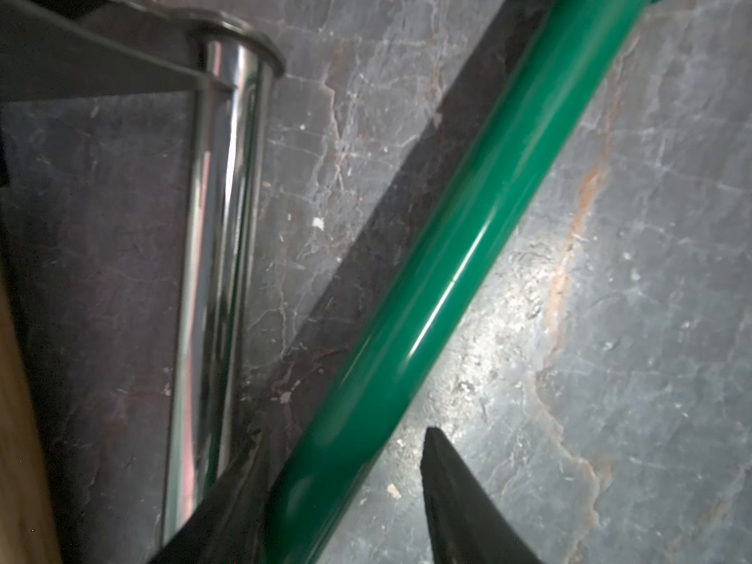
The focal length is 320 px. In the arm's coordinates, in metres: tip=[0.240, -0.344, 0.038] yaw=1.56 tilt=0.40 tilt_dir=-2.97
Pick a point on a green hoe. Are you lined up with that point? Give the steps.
Green hoe: pixel (452, 254)
Where the gripper would land: (344, 453)
Gap right in the image: about 0.029 m
Gap up in the image: about 0.055 m
Image right, in the arm's axes = (cos(yaw), sin(yaw)) = (cos(1.56), sin(1.56)) = (0.011, 1.000)
Image up, in the arm's axes = (-sin(yaw), cos(yaw)) = (-1.000, 0.011)
Move = gap right * image right + gap up * image up = 0.029 * (0.011, 1.000) + 0.055 * (-1.000, 0.011) = (-0.055, 0.030) m
Target = tip + move = (0.240, -0.344) + (-0.055, 0.030) = (0.185, -0.314) m
Distance to move = sqrt((-0.055)^2 + 0.030^2) = 0.063 m
Lined up (within 0.02 m)? 0.063 >= 0.02, so no
